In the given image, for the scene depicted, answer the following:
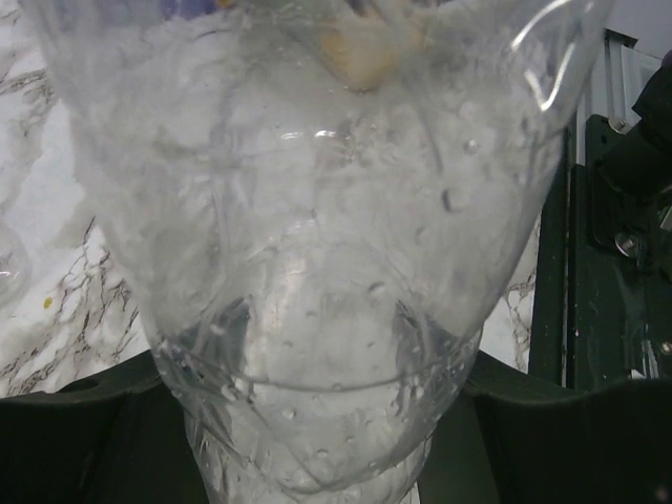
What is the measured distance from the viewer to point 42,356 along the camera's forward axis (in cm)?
25.3

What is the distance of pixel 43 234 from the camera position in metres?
0.294

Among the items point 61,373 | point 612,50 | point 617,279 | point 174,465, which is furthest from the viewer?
point 612,50

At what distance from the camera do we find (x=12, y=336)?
256mm

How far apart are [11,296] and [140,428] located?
26.9 centimetres

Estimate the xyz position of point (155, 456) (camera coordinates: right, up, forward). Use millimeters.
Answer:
(-34, -37, 76)

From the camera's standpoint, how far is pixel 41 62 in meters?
0.379

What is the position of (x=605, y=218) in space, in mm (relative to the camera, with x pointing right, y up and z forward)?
(259, 37, 395)

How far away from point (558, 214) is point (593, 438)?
16.39 inches

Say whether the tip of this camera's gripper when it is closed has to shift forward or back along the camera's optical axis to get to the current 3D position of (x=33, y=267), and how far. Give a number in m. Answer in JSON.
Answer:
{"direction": "forward", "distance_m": 0.131}

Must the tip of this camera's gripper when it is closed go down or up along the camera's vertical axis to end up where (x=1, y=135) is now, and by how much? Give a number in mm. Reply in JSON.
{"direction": "up", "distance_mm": 117}

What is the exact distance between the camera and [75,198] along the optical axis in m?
0.313

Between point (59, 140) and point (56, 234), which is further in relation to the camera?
point (59, 140)

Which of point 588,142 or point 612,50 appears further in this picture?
point 612,50

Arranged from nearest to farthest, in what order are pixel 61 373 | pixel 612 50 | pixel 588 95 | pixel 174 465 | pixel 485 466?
1. pixel 485 466
2. pixel 174 465
3. pixel 61 373
4. pixel 588 95
5. pixel 612 50

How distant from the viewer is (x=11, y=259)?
280 mm

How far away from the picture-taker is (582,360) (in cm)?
32.3

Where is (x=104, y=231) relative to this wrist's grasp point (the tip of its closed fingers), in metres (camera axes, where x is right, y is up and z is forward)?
(-0.173, 0.038, 0.163)

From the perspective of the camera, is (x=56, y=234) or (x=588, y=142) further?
(x=588, y=142)

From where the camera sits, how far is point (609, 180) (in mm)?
416

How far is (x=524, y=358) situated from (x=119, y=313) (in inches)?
11.60

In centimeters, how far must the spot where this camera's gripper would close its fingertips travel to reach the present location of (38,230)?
26.0

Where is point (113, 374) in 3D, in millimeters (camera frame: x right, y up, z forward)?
(-46, -24, 84)

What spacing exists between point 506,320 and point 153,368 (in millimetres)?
294

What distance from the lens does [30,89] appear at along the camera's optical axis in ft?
1.184

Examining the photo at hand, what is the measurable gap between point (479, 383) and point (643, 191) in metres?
0.432

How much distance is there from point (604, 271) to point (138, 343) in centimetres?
39.0
